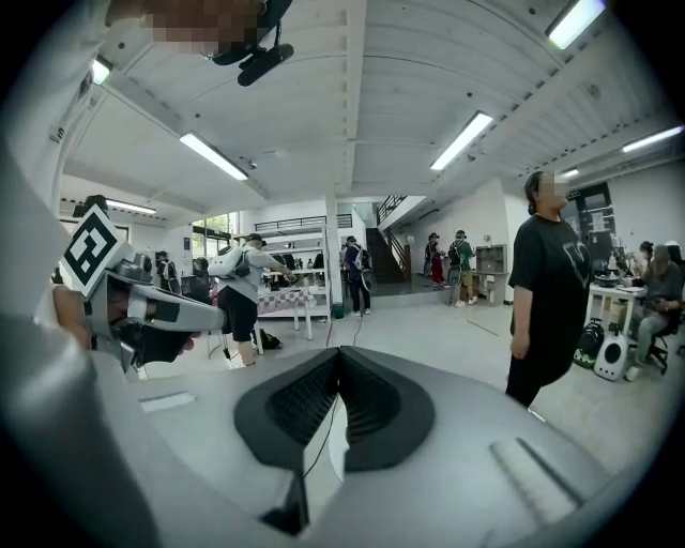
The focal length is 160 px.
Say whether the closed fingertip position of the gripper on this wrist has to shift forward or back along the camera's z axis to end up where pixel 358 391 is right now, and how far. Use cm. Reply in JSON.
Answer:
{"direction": "back", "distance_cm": 2.5}

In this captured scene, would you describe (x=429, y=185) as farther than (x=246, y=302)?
Yes

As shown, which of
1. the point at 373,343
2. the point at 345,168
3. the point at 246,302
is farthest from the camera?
the point at 345,168

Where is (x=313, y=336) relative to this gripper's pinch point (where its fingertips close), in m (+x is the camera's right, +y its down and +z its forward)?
(-0.436, 0.967, 2.277)

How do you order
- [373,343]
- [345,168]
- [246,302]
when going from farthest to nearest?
[345,168]
[373,343]
[246,302]

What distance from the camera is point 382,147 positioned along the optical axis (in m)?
2.087

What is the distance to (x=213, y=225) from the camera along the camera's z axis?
4.370m

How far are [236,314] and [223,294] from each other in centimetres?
24.5

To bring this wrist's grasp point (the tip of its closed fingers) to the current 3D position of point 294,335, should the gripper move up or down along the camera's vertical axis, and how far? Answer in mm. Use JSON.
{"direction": "down", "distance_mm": 977}

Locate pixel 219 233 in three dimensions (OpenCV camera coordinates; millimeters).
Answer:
(-3937, -1196, 4458)

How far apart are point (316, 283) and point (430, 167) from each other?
115.41 inches

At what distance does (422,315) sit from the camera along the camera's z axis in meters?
2.899

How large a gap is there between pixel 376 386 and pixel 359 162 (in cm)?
312.8

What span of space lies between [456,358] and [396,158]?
3.098m

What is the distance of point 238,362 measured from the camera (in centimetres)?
165.1

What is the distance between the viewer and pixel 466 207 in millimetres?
3514

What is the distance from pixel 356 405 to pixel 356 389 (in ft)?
0.039

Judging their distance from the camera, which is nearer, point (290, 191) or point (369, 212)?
point (290, 191)

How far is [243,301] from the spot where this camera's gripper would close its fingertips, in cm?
173.6

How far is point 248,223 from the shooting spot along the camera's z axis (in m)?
4.658

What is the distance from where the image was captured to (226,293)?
1.453 metres

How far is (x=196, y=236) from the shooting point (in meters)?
4.103

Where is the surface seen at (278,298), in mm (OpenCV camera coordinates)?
(-839, 364, 2064)

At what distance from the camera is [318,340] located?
224.1 centimetres

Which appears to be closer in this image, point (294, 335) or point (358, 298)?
point (294, 335)

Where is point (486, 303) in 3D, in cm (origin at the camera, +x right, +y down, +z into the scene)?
(326.8, 73.8, 290.6)

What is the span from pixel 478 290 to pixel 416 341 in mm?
2577
